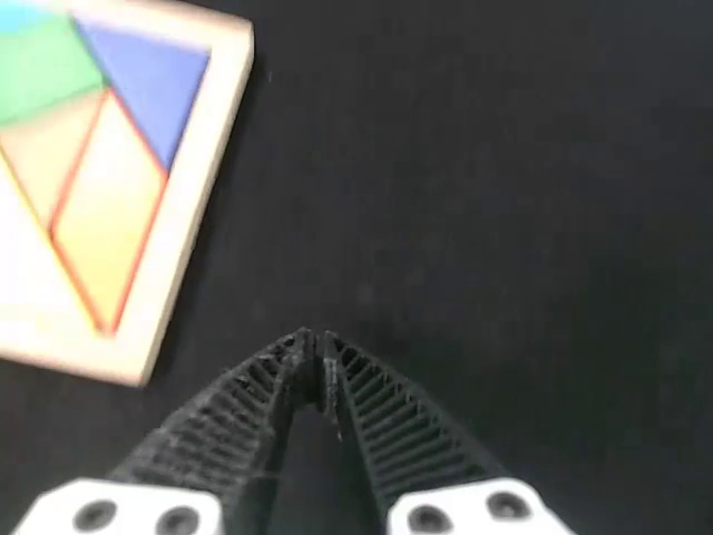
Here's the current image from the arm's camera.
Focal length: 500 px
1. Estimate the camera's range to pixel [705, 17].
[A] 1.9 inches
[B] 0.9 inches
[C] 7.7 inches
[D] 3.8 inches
[C] 7.7 inches
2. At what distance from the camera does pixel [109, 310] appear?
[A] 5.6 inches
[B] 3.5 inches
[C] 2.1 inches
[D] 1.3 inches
[A] 5.6 inches
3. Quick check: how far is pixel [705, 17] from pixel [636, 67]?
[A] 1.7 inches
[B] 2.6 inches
[A] 1.7 inches
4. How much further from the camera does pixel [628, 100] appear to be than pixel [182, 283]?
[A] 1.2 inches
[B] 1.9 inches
[A] 1.2 inches
